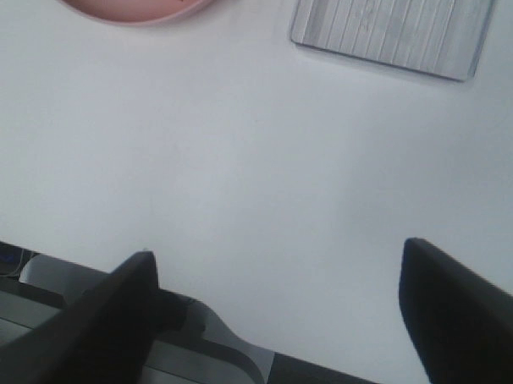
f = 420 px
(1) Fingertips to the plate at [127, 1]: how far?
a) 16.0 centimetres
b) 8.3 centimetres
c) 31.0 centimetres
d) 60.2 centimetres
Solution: c
